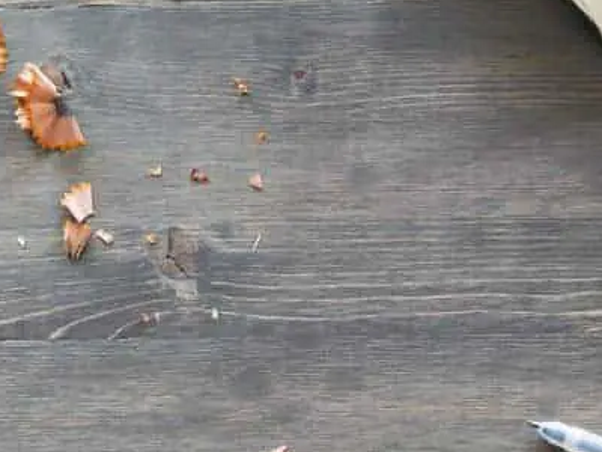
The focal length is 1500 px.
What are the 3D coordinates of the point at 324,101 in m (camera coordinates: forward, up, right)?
(0.80, 0.07, 0.01)

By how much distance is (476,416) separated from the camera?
0.76 metres

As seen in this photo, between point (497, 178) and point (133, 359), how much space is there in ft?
0.70

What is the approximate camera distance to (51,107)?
80 centimetres

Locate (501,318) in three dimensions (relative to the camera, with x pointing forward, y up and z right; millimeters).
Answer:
(770, -48, 104)

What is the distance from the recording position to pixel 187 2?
81 cm

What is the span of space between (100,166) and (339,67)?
14cm

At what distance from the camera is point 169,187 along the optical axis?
2.61 feet

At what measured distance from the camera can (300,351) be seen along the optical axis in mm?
776

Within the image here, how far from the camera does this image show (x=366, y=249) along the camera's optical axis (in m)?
0.78

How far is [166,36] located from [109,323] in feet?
0.51

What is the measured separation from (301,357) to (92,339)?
0.36ft

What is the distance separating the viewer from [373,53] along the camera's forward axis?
80 cm

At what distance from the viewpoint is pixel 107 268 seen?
0.79 m

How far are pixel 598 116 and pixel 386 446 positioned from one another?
205 mm

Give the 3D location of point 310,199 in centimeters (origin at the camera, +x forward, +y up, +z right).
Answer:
(79, 1, 1)

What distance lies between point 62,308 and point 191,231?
79mm

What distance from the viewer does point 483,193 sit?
30.8 inches
